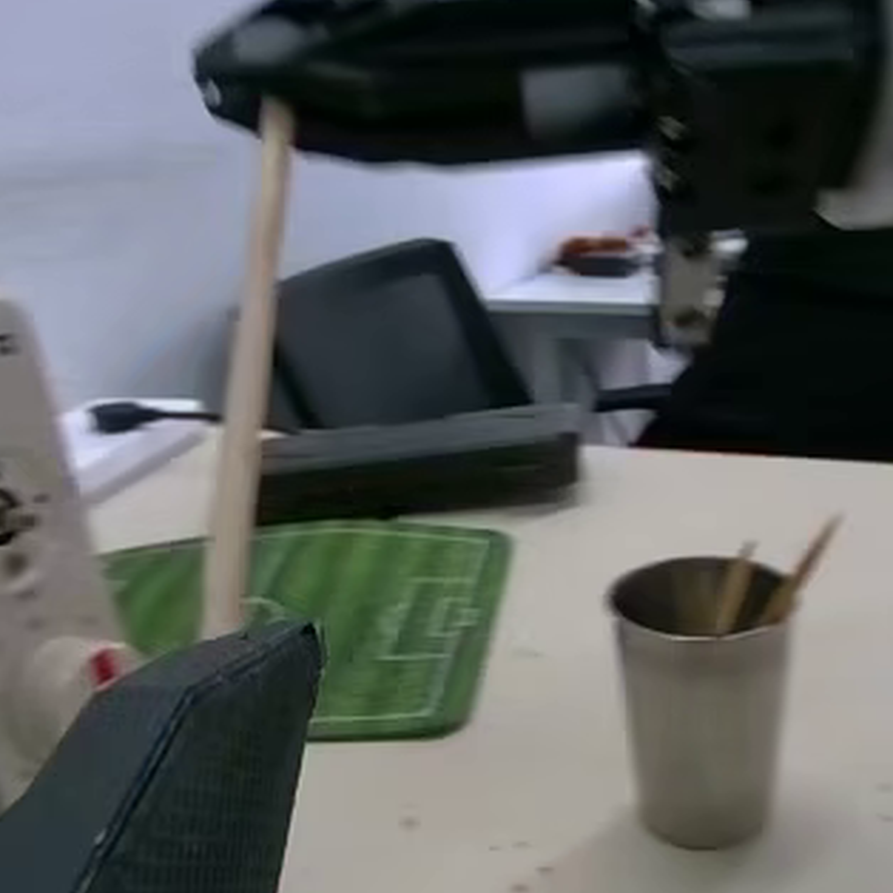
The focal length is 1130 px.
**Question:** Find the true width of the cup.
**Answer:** ~5.1 cm.

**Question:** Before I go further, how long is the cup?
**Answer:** ~9.9 cm.

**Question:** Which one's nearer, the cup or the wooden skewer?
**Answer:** The wooden skewer.

